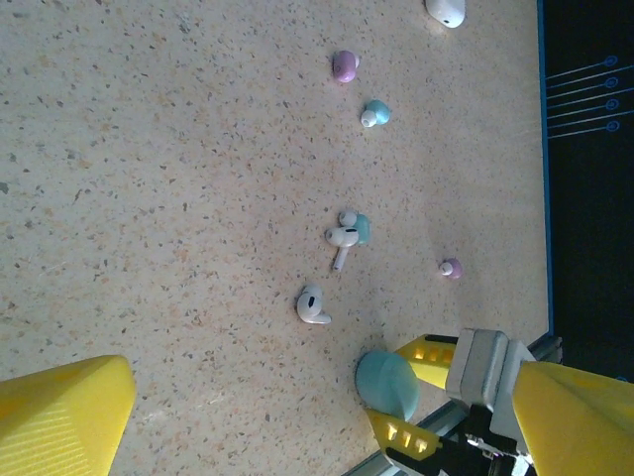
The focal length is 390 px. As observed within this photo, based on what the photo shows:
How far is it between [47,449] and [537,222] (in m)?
0.69

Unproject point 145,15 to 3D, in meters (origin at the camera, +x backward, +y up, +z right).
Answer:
(-0.184, 0.107, -0.083)

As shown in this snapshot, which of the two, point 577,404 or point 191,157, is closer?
point 577,404

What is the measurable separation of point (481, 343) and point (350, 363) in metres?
0.10

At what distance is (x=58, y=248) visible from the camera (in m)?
0.16

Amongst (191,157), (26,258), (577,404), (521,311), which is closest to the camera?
(577,404)

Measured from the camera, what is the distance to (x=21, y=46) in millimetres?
149

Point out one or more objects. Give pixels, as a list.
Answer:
- white case (446, 11)

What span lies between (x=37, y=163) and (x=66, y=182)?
0.01 m

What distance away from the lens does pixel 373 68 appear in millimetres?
314

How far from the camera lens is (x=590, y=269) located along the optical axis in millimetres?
658

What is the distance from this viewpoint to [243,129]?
0.22 m

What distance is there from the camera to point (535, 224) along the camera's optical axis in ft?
2.00

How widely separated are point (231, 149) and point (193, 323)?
0.317 feet

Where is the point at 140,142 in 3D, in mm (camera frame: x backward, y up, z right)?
(-180, 45, -83)

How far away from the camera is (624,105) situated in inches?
24.70

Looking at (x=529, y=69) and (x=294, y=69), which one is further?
(x=529, y=69)

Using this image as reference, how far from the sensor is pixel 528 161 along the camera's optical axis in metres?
0.59
